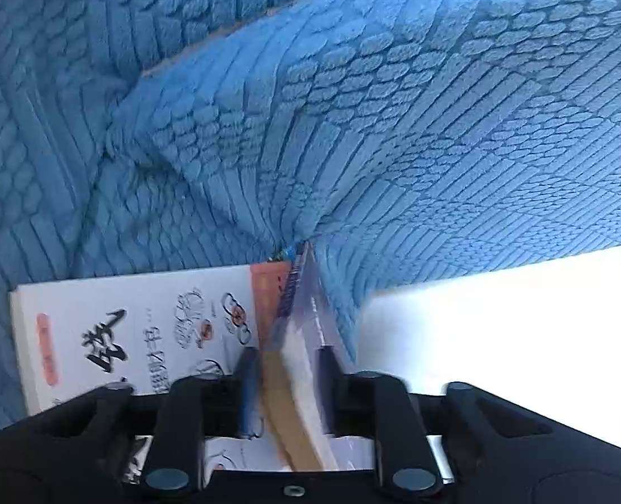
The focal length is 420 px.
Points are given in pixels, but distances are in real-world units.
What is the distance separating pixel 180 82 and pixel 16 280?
0.343 ft

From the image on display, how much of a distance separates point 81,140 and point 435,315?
0.452m

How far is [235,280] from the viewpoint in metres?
0.233

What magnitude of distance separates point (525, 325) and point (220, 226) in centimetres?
39.0

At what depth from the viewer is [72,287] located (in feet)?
0.459

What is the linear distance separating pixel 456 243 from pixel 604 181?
0.139m

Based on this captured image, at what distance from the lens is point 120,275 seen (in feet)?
0.580

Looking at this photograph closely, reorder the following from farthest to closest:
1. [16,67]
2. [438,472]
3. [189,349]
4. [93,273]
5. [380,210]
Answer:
1. [380,210]
2. [189,349]
3. [93,273]
4. [16,67]
5. [438,472]

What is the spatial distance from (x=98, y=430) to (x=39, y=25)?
0.163 metres

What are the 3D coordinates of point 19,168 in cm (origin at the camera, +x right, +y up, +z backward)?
(-11.1, 3.3, -13.0)

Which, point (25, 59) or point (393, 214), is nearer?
point (25, 59)

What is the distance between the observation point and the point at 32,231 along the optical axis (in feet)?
0.448

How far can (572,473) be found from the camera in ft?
0.174

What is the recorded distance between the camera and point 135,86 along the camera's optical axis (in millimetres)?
167

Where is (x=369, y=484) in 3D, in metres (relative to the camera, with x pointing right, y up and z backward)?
(0.010, -0.037, -0.060)

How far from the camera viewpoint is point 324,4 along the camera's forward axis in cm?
13.6

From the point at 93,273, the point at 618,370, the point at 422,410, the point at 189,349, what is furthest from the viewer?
the point at 618,370

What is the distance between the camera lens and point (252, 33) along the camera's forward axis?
150 mm

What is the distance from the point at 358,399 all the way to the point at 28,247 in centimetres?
13.0

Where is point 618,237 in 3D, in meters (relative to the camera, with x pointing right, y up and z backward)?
(0.297, 0.015, -0.324)

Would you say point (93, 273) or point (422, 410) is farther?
point (93, 273)

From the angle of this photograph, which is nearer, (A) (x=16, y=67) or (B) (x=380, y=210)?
(A) (x=16, y=67)

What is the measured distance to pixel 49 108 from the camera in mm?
142
